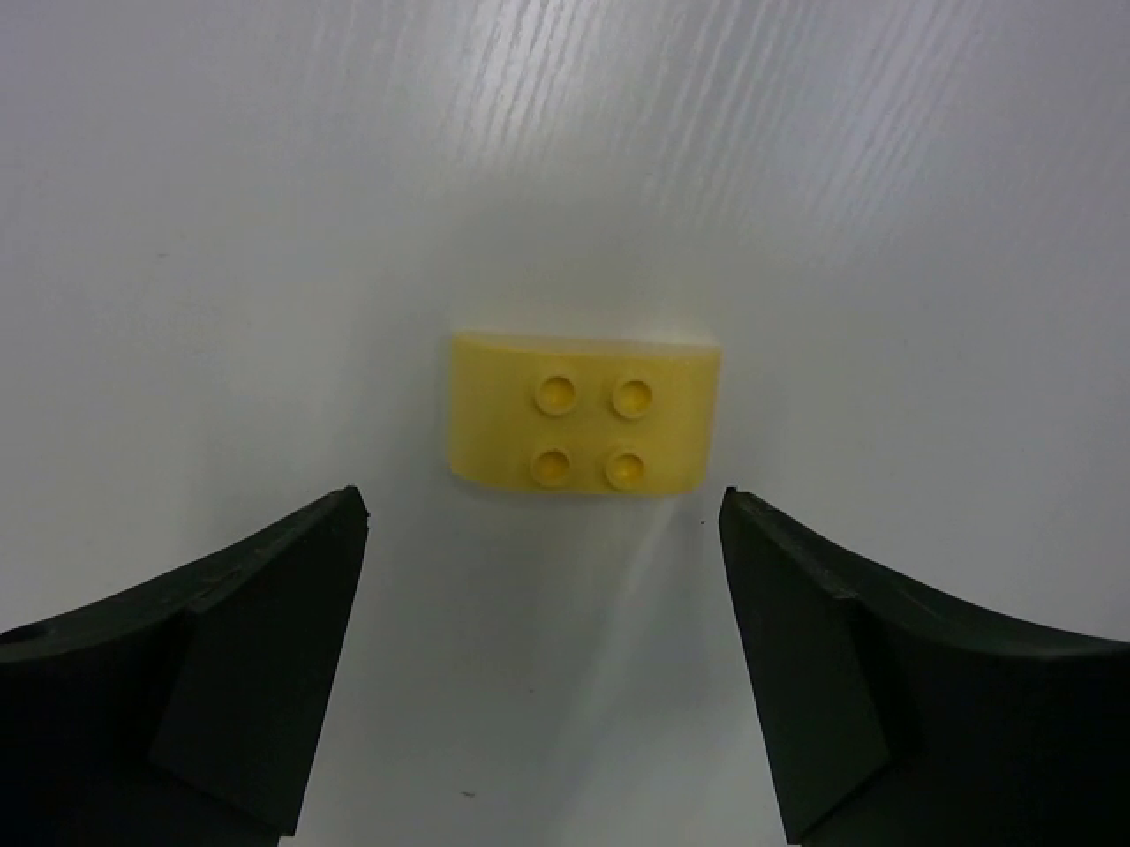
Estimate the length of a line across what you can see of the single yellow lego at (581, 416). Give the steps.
Real size: about 6.0 cm
Edge pixels: (451, 409), (712, 423)
Size in pixels = sqrt((712 - 451)^2 + (423 - 409)^2) = 261 px
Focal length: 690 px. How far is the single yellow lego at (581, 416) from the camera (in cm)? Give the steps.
Distance = focal length * real size / size in pixels = 690 * 6.0 / 261 = 15.9 cm
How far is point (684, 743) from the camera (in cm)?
19.7
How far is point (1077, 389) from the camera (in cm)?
17.6
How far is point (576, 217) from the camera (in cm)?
15.5
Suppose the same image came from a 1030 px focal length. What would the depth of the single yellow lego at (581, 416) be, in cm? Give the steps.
Distance = focal length * real size / size in pixels = 1030 * 6.0 / 261 = 23.7 cm
